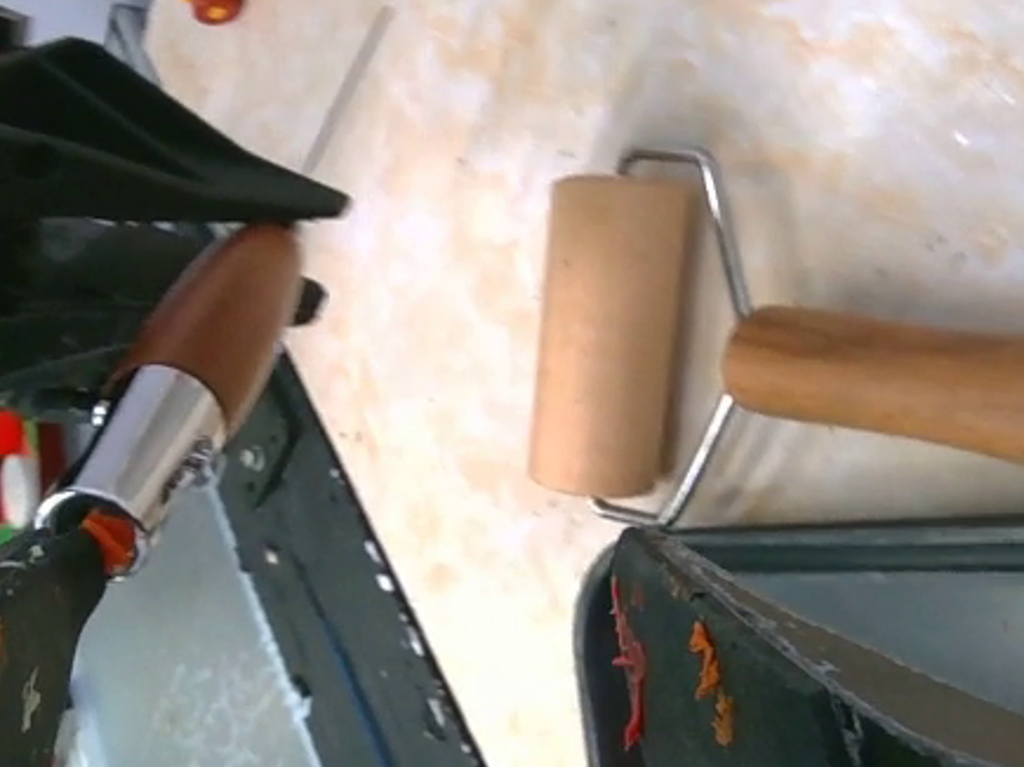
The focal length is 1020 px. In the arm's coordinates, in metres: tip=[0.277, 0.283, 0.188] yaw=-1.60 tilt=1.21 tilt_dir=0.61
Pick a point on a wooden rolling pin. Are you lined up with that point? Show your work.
Wooden rolling pin: pixel (608, 332)
Going straight down, the gripper lands at: (964, 483)
Error right in the image ≈ -0.087 m
Error up in the image ≈ 0.038 m
Image right, in the arm's axes = (cos(yaw), sin(yaw)) = (cos(-1.60), sin(-1.60)) = (-0.029, -1.000)
Image up, in the arm's axes = (-sin(yaw), cos(yaw)) = (1.000, -0.029)
Move = error right × image right + error up × image up = -0.087 × (-0.029, -1.000) + 0.038 × (1.000, -0.029) = (0.041, 0.086) m
New position = tip + move = (0.277, 0.283) + (0.041, 0.086) = (0.318, 0.369) m
Length of the move = √(0.041² + 0.086²) = 0.095 m
Lined up (within 0.02 m)? 0.095 ≥ 0.02, so no
